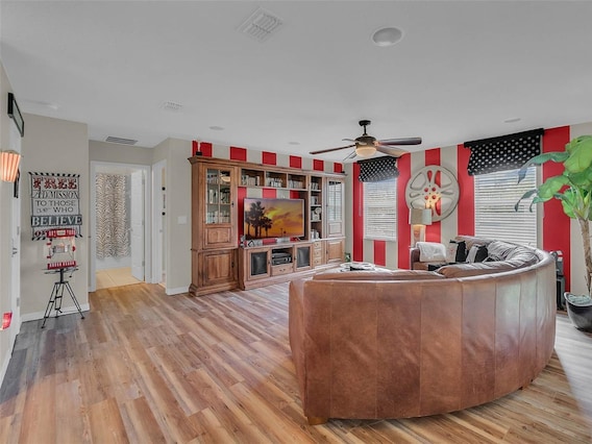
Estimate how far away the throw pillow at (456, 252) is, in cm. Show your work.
Edges: (456, 240), (456, 262)
Real size ≈ 36.5 cm
Size in the image = 262 − 240 = 22 px
Focal length ≈ 300 px
Distance = focal length × real size ÷ size in the image = 300 × 36.5 ÷ 22 = 497.7 cm
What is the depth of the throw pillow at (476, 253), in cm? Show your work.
Edges: (467, 254), (487, 254)
Real size ≈ 27.9 cm
Size in the image = 487 − 467 = 20 px
Distance = focal length × real size ÷ size in the image = 300 × 27.9 ÷ 20 = 418.5 cm
